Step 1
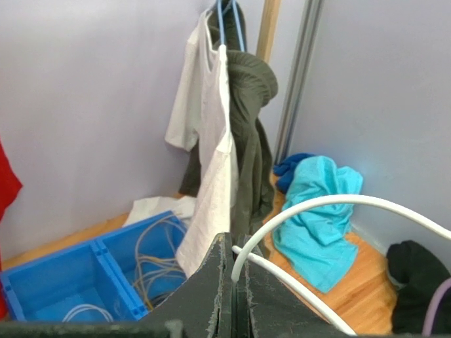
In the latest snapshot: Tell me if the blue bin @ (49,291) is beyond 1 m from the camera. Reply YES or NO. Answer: NO
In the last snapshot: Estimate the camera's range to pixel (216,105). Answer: 0.651 m
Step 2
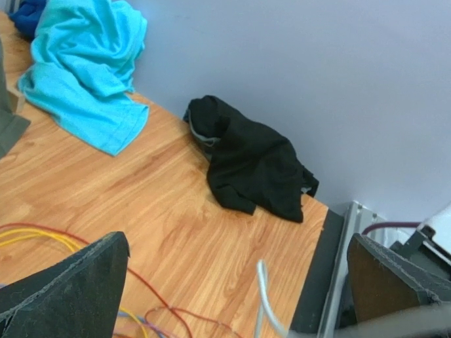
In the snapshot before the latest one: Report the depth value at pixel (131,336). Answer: 0.032 m
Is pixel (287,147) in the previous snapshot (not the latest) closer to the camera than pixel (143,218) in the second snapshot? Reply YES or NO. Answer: NO
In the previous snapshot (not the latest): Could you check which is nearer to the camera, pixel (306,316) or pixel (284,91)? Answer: Pixel (306,316)
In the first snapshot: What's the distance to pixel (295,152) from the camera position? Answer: 1.137 m
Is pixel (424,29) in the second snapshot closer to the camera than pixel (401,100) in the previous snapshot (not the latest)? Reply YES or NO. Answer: YES
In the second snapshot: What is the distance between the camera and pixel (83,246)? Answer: 0.423 m
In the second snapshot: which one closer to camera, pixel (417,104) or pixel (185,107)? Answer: Pixel (417,104)
